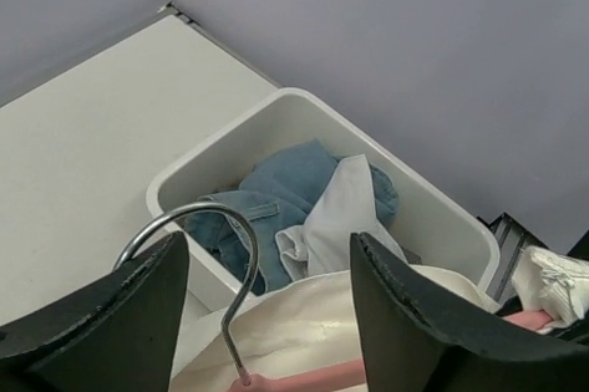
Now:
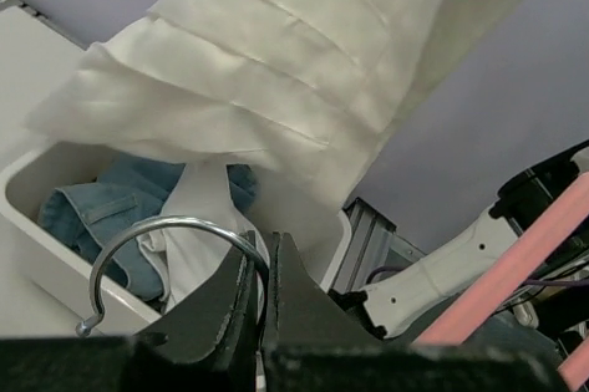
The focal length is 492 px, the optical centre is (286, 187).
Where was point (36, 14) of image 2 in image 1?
[189, 21]
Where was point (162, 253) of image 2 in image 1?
[303, 263]
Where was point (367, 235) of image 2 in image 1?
[515, 254]
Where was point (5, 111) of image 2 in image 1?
[160, 114]
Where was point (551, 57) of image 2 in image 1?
out of view
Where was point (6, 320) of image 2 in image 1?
hidden
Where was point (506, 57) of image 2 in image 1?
out of view
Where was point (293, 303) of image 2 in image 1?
on the gripper
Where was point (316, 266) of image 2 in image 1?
hidden
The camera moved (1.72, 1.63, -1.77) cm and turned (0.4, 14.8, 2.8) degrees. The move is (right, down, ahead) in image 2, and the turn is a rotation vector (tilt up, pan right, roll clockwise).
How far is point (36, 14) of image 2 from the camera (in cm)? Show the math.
Same point in image 1: (189, 21)
Lens distortion: small
Without the rotation = (189, 21) rotated by (-0.4, -14.8, -2.8) degrees = (38, 18)
Parallax in y = 18 − 14 = 4 px, too small to triangulate
Estimated depth ≈ 90.2 cm
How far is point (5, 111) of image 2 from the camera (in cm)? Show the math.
Same point in image 1: (160, 114)
Lens distortion: small
Without the rotation = (160, 114) rotated by (-0.4, -14.8, -2.8) degrees = (8, 120)
Parallax in y = 120 − 111 = 9 px, too small to triangulate
Estimated depth ≈ 73.1 cm
